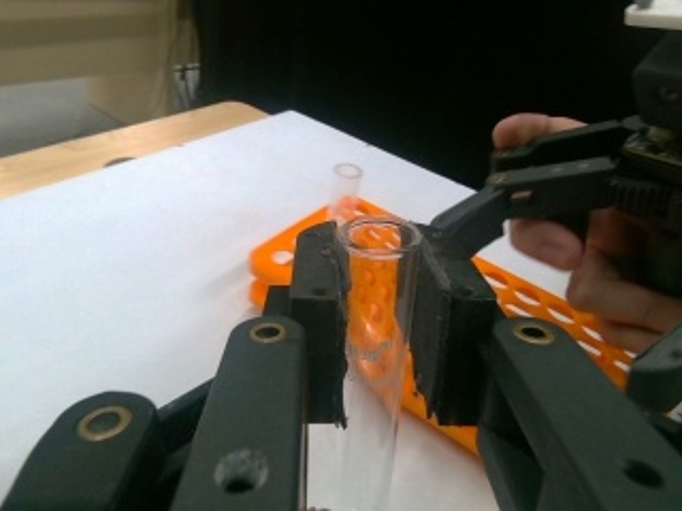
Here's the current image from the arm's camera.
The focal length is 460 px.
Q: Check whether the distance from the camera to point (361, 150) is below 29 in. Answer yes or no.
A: Yes.
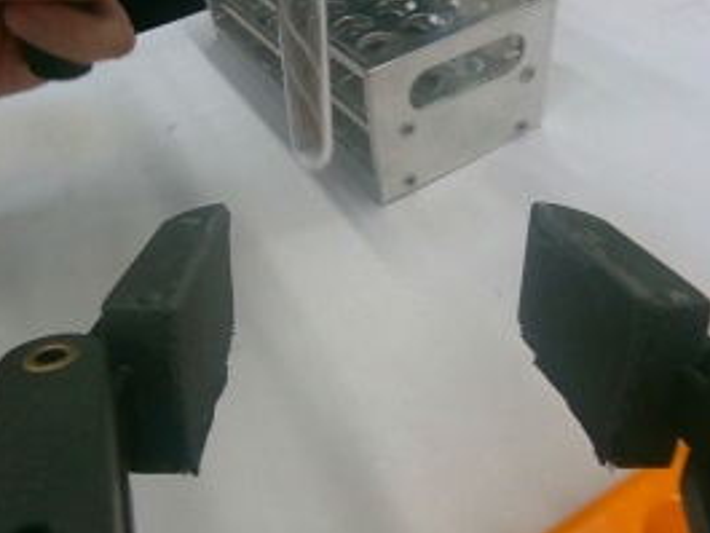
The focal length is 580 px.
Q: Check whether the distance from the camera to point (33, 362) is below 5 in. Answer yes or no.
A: Yes.
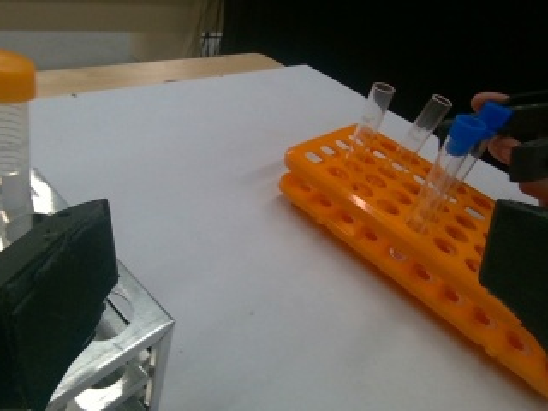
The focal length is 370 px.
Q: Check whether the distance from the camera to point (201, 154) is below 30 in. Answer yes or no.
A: Yes.
